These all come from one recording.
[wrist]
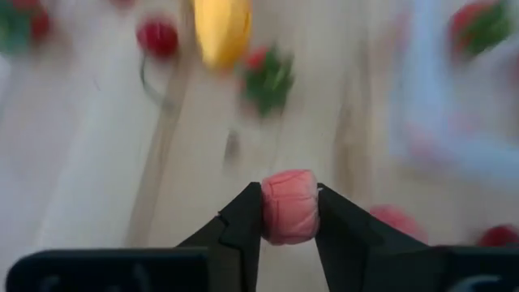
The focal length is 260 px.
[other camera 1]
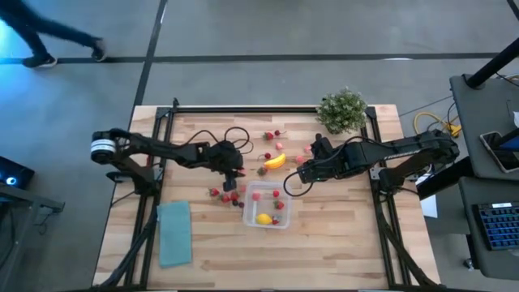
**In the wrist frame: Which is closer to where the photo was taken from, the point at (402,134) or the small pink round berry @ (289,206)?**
the small pink round berry @ (289,206)

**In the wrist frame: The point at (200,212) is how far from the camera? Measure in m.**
0.146 m

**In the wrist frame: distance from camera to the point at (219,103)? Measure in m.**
0.169 m

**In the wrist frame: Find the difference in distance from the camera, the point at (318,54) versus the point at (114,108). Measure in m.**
0.025 m

